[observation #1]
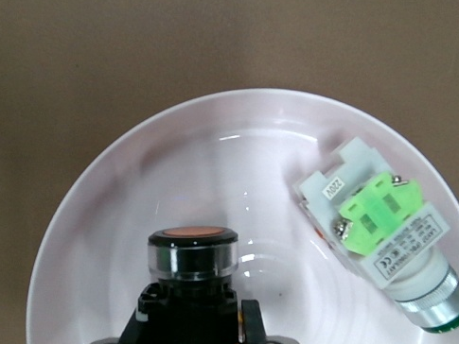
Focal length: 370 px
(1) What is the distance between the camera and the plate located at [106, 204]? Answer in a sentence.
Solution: That's 0.146 meters.
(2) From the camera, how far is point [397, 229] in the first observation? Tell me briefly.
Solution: Roughly 0.139 meters.
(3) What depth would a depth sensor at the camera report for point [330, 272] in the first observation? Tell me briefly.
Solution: Roughly 0.161 meters from the viewpoint.
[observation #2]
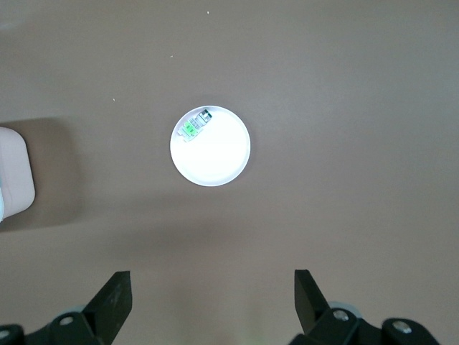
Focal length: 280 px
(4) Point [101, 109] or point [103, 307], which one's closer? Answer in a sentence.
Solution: Point [103, 307] is nearer.
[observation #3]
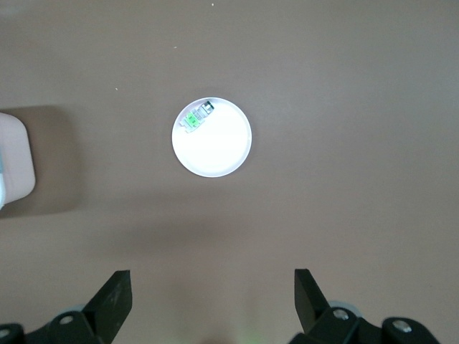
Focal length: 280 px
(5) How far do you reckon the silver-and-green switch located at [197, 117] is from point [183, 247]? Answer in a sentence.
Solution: It's about 0.322 meters.
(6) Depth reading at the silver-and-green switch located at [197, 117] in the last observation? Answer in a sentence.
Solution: The silver-and-green switch located at [197, 117] in the last observation sits about 0.630 meters away.
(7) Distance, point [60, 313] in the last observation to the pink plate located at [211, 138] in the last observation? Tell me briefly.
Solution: Around 0.589 meters.
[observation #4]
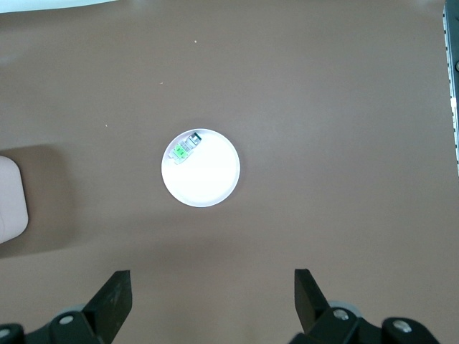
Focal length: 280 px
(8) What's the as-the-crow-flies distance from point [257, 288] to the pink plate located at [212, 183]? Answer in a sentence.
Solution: My estimate is 0.284 meters.
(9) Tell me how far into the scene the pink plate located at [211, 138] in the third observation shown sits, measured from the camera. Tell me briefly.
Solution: Depth: 0.658 meters.
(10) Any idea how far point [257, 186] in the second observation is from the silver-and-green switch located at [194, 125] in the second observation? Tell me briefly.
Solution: Roughly 0.205 meters in a straight line.
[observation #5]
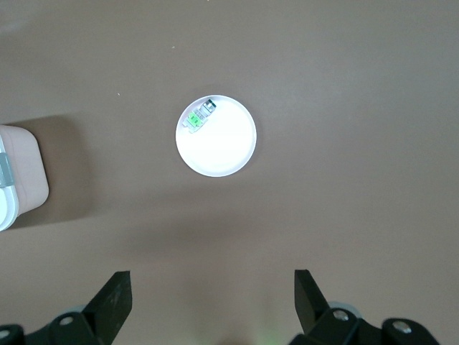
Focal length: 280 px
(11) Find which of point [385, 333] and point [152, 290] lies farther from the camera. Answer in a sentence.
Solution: I think point [152, 290].
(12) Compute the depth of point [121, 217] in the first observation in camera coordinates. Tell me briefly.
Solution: Around 0.149 meters.
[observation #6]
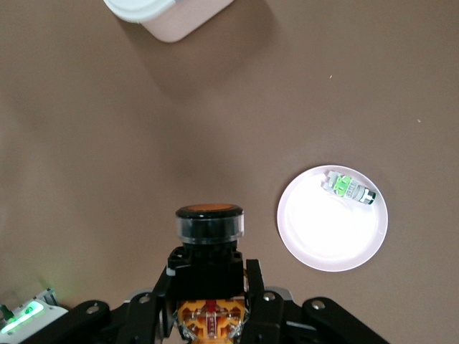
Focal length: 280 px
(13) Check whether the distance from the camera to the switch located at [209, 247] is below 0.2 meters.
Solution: Yep
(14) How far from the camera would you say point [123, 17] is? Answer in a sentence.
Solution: Point [123, 17] sits about 0.399 meters away.
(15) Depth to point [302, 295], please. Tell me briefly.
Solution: 0.503 meters or so.
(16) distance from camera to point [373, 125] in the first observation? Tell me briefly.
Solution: Close to 0.150 meters.
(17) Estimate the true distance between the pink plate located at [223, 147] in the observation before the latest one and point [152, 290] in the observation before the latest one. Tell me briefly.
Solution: roughly 0.409 meters
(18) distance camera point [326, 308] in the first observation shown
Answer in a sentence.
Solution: The camera is 0.160 meters from point [326, 308] in the first observation shown.
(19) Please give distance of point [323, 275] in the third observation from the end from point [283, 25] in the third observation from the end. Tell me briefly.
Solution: Straight line: 0.624 meters.
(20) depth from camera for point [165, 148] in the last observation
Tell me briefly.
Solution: Approximately 0.543 meters.
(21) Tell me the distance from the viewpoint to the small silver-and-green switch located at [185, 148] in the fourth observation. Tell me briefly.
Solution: About 0.643 meters.
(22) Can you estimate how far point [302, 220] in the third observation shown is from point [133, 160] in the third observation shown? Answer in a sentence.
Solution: I'd say 0.438 meters.
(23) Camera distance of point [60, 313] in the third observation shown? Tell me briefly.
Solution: 0.702 meters from the camera.
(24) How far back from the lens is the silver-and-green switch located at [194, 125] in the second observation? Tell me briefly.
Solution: 0.625 meters from the camera.
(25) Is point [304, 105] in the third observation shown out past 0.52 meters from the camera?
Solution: Yep
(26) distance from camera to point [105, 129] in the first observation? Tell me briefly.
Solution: Roughly 0.157 meters.
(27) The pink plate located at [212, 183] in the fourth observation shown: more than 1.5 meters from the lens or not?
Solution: Nope
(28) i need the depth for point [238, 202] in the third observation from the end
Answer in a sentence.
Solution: I'd estimate 0.678 meters.
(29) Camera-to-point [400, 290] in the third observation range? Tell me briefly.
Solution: About 0.717 meters from the camera.
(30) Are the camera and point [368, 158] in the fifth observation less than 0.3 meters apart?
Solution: Nope
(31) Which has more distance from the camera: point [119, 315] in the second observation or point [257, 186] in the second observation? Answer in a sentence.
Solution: That's point [257, 186] in the second observation.
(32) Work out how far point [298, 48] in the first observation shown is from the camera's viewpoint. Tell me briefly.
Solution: About 0.166 meters from the camera.
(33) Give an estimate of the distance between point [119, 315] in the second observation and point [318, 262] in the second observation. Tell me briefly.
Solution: 0.633 meters or so.
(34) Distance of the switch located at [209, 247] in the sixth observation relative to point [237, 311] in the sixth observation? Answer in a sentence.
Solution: I'd say 0.035 meters.
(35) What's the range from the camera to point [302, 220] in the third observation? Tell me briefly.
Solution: Looks like 0.691 meters.
